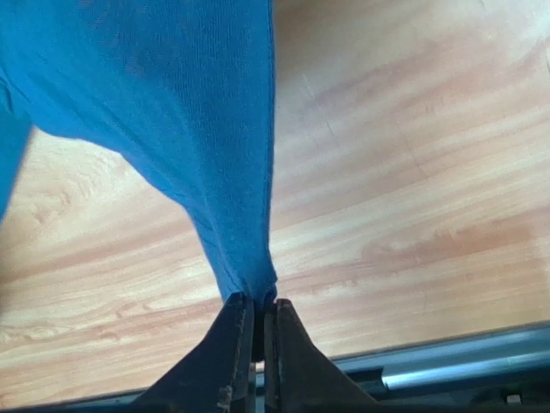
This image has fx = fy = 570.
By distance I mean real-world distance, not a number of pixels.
Query: What is the direct line distance between the spot at pixel x=35, y=314 and the spot at pixel x=497, y=183?
Result: Around 31.6 cm
Query: Compute the depth of the spot at pixel x=41, y=268 in camera coordinates.
Result: Around 36.3 cm
Query: What depth does the camera see the spot at pixel x=492, y=66 at?
Result: Around 23.1 cm
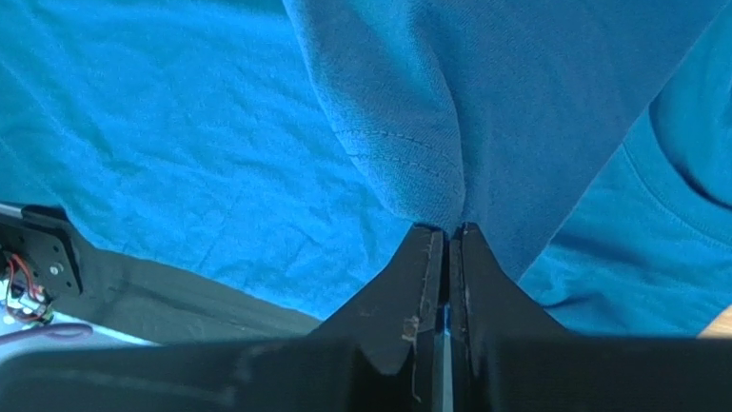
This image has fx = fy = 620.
Query: What is the direct line distance between the spot at pixel x=6, y=235 and the spot at pixel x=463, y=259?
Result: Around 60.2 cm
Query: Compute the depth of the spot at pixel x=131, y=337 in camera coordinates.
Result: Around 62.2 cm
Query: What depth does the camera see the spot at pixel x=153, y=185 at?
Result: Around 49.5 cm
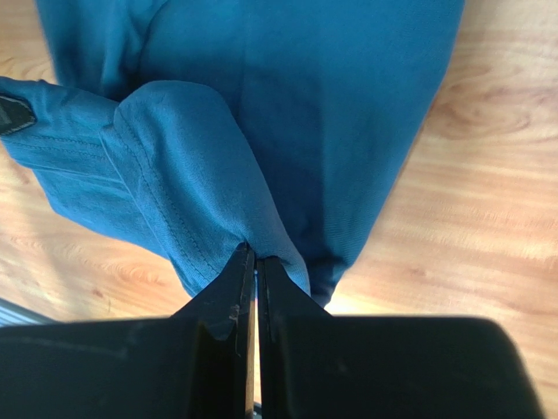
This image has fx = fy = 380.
Query: What is the direct line distance between the spot at pixel x=188, y=198 and the spot at pixel x=466, y=347?
Result: Around 13.4 cm
Query: Compute the depth of the spot at pixel x=466, y=347 in camera coordinates.
Result: Around 3.3 cm
Query: What depth does the camera see the spot at pixel x=365, y=78 at?
Result: Around 17.4 cm
